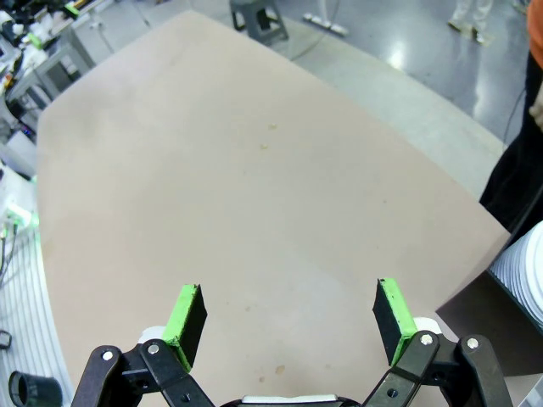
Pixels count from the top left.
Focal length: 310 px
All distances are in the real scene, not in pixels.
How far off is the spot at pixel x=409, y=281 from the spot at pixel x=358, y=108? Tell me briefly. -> The distance is about 27.7 centimeters.
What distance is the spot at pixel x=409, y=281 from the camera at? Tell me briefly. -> Close to 31.8 centimeters.
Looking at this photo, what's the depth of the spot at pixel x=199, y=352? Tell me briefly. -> It's roughly 33.0 centimeters from the lens.
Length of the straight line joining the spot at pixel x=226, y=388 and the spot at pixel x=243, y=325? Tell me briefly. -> Roughly 7.8 centimeters.
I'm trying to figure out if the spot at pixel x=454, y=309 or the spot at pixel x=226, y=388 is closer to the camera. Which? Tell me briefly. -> The spot at pixel x=454, y=309, by the look of it.
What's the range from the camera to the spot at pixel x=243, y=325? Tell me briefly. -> I'd say 33.6 centimeters.
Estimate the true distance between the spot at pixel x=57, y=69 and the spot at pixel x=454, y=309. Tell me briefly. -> Approximately 275.4 centimeters.
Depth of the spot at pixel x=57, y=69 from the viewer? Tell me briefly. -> I'd say 185.2 centimeters.
